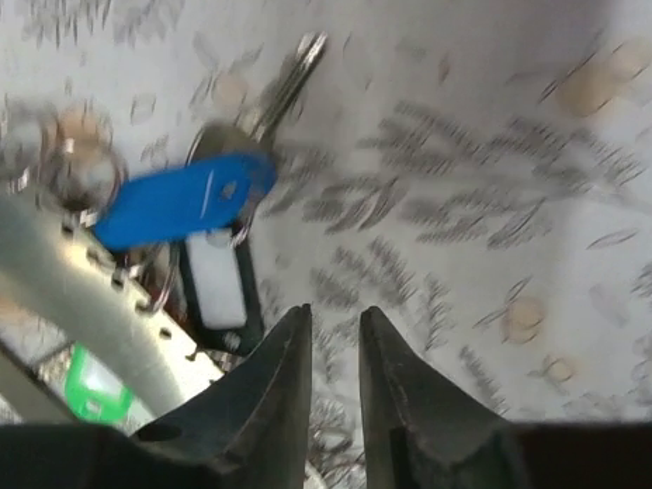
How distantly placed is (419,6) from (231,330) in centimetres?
10.5

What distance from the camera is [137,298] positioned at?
178 mm

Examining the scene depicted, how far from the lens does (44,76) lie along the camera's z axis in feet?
0.558

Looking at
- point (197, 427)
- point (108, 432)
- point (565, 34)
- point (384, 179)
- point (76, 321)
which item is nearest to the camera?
point (108, 432)

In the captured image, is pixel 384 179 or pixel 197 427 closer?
pixel 197 427

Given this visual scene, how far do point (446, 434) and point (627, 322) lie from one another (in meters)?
0.110

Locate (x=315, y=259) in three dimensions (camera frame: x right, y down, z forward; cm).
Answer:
(-0.3, 0.4, 17.3)

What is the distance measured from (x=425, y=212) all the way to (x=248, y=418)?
9.4cm

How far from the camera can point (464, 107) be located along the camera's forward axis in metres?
0.151

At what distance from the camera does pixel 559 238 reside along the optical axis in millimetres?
157

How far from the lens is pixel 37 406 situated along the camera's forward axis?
21.0 centimetres

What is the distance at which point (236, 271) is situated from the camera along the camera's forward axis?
6.95 inches

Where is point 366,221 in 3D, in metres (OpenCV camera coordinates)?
(0.011, -0.006, 0.166)

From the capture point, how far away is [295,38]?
15.3 centimetres

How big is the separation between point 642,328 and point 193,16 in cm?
14.4

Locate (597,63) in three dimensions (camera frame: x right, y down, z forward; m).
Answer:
(0.064, -0.043, 0.141)

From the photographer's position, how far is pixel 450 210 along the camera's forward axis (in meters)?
0.160

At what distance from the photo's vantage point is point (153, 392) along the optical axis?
7.53 inches

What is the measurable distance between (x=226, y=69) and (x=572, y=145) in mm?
90

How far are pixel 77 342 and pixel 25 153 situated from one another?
60mm

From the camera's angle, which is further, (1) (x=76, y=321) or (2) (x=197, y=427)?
(1) (x=76, y=321)

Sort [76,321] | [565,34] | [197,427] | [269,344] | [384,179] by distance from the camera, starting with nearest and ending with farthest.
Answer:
[197,427] → [269,344] → [565,34] → [384,179] → [76,321]

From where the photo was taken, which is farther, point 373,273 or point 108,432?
point 373,273
